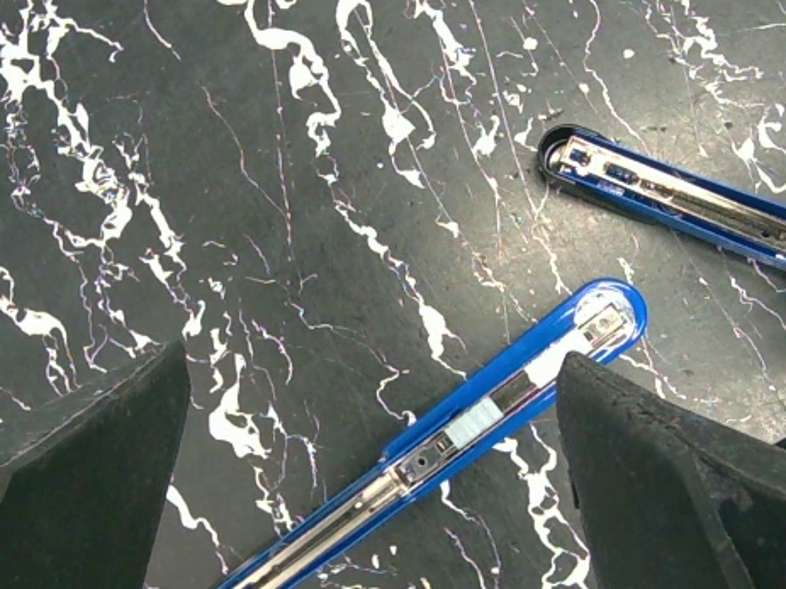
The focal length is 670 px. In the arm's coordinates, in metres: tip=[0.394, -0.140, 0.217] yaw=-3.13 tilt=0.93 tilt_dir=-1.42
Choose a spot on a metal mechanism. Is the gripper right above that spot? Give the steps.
Metal mechanism: at (605, 326)
Going straight down, the gripper lands at: (449, 335)
Error right in the image: about 0.076 m
Error up in the image: about 0.005 m
Image right, in the arm's axes = (cos(yaw), sin(yaw)) = (cos(-3.13), sin(-3.13)) = (-1.000, -0.012)
Image up, in the arm's axes = (-sin(yaw), cos(yaw)) = (0.012, -1.000)
Move = error right * image right + error up * image up = 0.076 * (-1.000, -0.012) + 0.005 * (0.012, -1.000) = (-0.076, -0.006) m
Target = tip + move = (0.394, -0.140) + (-0.076, -0.006) = (0.318, -0.146) m
Distance to move = sqrt((-0.076)^2 + (-0.006)^2) = 0.076 m
Lined up (within 0.02 m)? 0.076 >= 0.02, so no
